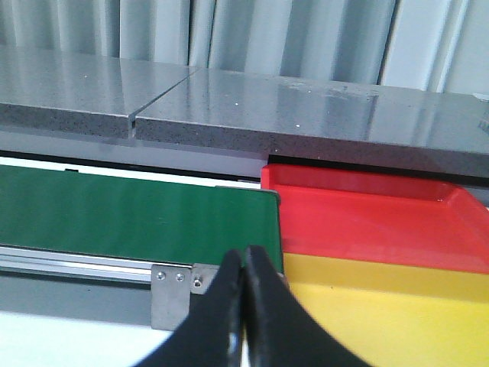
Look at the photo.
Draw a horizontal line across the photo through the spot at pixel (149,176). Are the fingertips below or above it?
Below.
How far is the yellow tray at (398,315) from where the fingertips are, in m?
0.315 m.
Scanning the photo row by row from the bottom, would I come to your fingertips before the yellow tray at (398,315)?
No.
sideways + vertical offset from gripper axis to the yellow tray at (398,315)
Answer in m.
Right by 0.149 m / down by 0.189 m.
